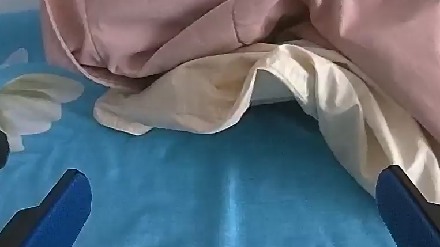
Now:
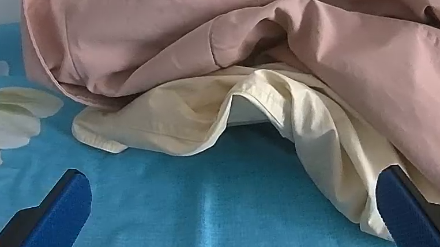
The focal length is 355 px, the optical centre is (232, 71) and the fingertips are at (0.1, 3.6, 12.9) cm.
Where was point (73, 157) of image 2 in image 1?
[94, 141]
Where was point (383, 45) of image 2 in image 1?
[406, 20]
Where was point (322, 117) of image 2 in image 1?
[346, 92]
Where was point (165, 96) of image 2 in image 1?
[188, 75]
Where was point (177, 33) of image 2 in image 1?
[199, 11]
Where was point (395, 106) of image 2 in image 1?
[420, 82]
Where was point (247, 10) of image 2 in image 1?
out of view
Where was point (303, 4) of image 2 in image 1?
out of view
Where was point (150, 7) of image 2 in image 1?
out of view
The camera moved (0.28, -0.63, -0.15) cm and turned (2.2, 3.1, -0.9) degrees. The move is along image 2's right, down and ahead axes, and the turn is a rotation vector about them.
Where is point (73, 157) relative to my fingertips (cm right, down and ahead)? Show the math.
Match in image 1: (94, 141)
Lens distortion: too large to triangulate
Depth ≈ 30.2 cm
Right of the camera ≈ -14.9 cm
Down from the camera ≈ 8.1 cm
From the fingertips = (right, down, depth) - fingertips = (-14.9, 8.1, 30.2) - (0.1, 3.6, 12.9) = (-15.0, 4.5, 17.3) cm
If I closed now, would that point be between the fingertips? no
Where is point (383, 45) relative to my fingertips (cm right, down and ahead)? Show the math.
Match in image 1: (406, 20)
Lens distortion: too large to triangulate
Depth ≈ 22.9 cm
Right of the camera ≈ 10.5 cm
Down from the camera ≈ -1.8 cm
From the fingertips = (right, down, depth) - fingertips = (10.5, -1.8, 22.9) - (0.1, 3.6, 12.9) = (10.4, -5.4, 10.0) cm
If I closed now, would that point be between the fingertips? no
